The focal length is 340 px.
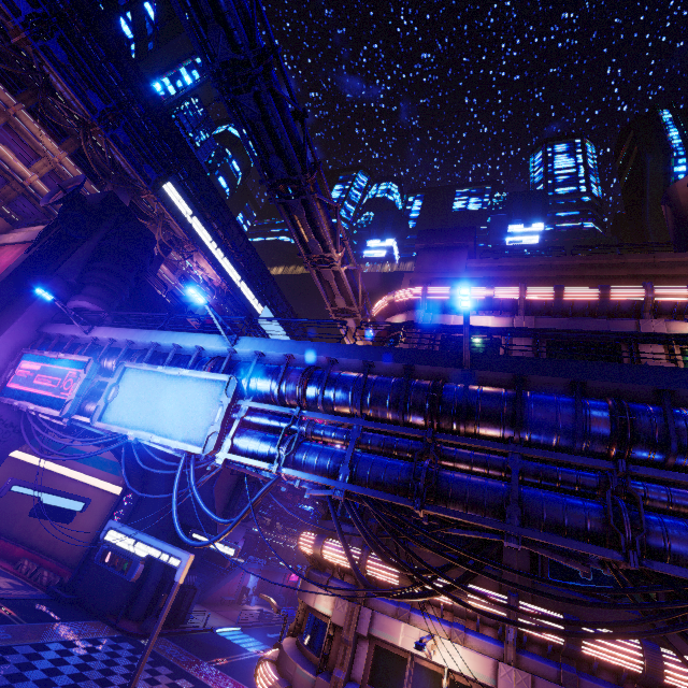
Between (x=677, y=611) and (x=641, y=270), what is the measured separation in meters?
16.9

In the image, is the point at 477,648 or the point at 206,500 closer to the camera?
the point at 477,648

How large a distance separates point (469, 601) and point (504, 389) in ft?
23.1

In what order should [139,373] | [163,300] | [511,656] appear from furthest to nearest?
[163,300] → [139,373] → [511,656]

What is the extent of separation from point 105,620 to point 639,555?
113 feet

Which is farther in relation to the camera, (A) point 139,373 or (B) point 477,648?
(A) point 139,373

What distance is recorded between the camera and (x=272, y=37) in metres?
14.2

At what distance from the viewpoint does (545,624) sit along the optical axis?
10.4 m

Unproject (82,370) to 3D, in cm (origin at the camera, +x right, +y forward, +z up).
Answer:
(-1303, 1712, -131)

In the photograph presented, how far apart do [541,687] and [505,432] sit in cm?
743

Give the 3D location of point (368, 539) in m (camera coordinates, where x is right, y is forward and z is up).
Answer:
(0.77, 11.02, -6.25)

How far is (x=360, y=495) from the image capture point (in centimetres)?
1109

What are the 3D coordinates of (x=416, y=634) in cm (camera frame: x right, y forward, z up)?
(245, 1160, -981)

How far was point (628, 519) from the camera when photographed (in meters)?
8.49

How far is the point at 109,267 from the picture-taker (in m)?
23.4

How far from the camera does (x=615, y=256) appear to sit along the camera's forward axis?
65.8 feet

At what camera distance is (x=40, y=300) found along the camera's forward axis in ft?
72.1

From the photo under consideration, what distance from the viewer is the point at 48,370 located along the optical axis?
1844 centimetres

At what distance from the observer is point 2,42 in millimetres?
34375

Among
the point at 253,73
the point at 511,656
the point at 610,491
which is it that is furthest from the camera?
the point at 253,73

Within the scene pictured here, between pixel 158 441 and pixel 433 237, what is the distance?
70.8 feet

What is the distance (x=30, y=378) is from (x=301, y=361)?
15.8m

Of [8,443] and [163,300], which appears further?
[163,300]
